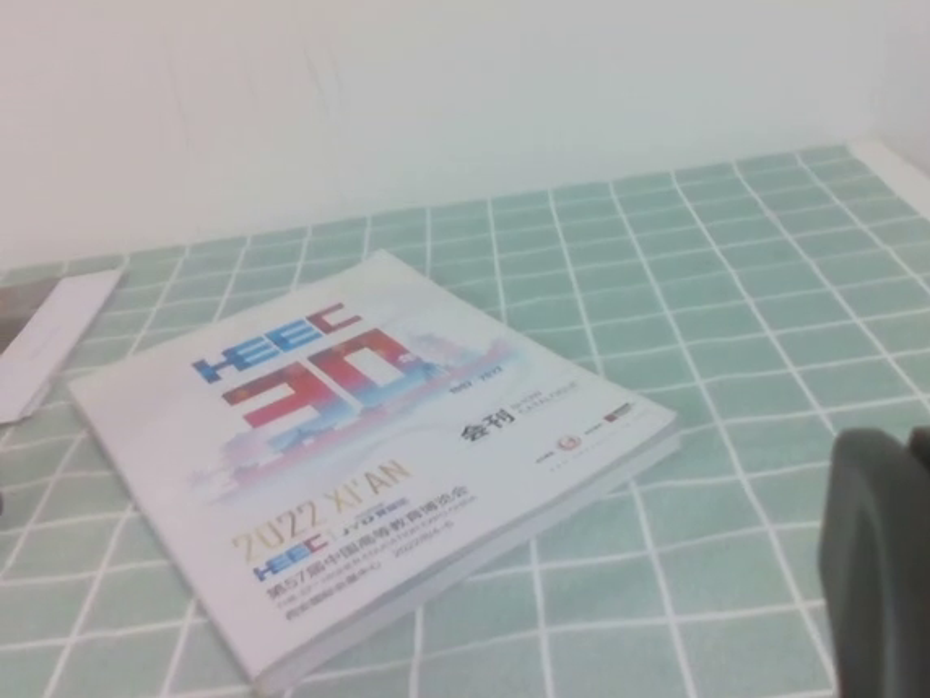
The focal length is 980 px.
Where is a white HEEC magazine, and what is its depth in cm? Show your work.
Pixel: (358, 438)
Edge pixels: (164, 544), (515, 330)
Apparent size = √((515 - 164)² + (544 - 330)²) = 411 px
True size ≈ 21.0 cm
Distance = focal length · true size / apparent size = 980 · 21.0 / 411 = 50.1 cm
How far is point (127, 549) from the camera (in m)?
0.44
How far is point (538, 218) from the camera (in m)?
0.71
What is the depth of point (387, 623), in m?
0.38
